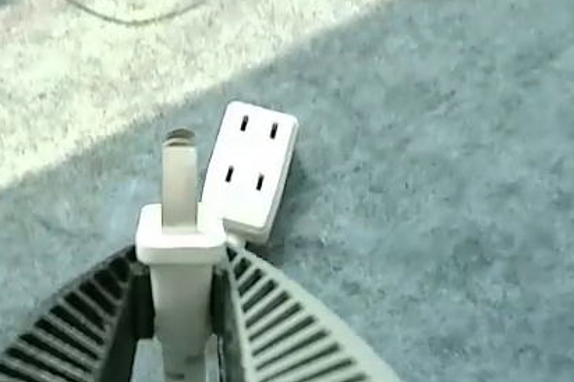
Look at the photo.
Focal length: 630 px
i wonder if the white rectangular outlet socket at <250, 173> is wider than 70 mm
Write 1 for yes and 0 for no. 0
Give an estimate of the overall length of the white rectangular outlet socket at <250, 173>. My estimate is 50 mm.
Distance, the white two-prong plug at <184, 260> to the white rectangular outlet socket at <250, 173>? I get 127 mm.
